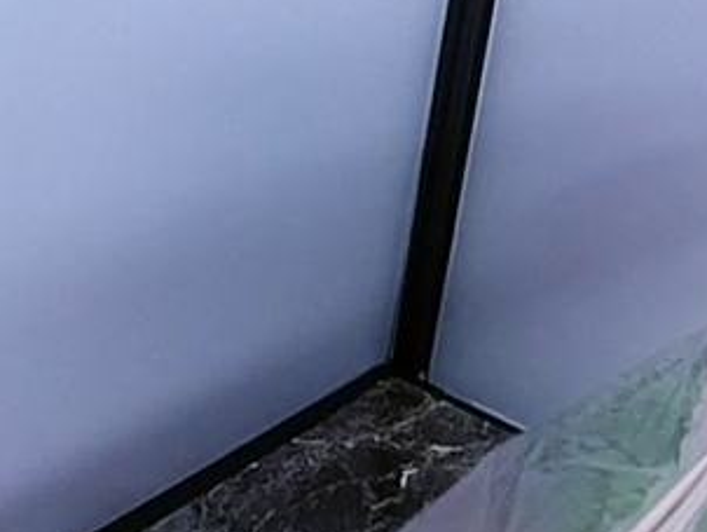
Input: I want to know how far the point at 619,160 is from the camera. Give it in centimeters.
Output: The point at 619,160 sits about 62.6 centimeters away.
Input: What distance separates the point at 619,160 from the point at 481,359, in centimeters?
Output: It's about 24.3 centimeters.
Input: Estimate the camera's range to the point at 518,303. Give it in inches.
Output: 28.4 inches from the camera.
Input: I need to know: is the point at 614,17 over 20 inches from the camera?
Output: Yes
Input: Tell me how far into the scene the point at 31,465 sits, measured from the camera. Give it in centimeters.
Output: 46.2 centimeters from the camera.
